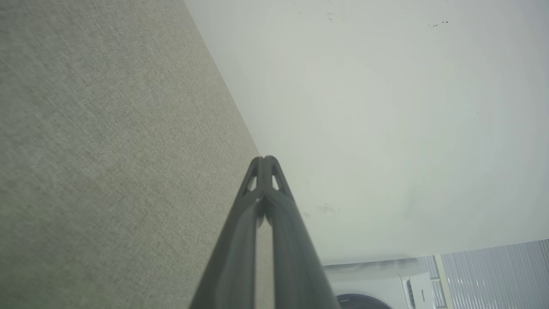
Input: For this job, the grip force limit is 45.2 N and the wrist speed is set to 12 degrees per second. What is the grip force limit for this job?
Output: The grip force limit is 45.2 N.
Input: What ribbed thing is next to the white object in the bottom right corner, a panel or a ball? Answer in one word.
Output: Panel
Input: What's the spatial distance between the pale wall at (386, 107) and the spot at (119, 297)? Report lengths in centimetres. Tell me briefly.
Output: Going straight from the pale wall at (386, 107) to the spot at (119, 297) covers 70.9 centimetres.
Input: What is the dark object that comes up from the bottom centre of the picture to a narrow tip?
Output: It is the gripper's pair of dark fingers.
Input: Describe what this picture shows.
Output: A dark two-fingered gripper points over a plain grey-beige textured surface beside a pale wall, with a white object that has a dark round part and a ribbed panel at the bottom right.
